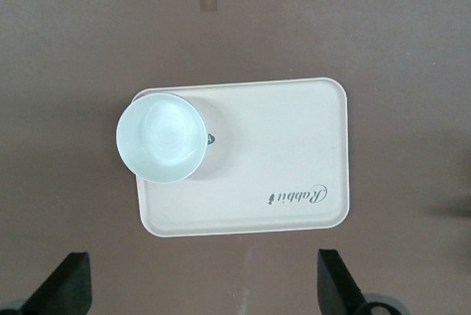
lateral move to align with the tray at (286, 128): 8.9 cm right
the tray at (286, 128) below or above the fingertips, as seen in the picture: above
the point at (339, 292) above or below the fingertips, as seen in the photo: below
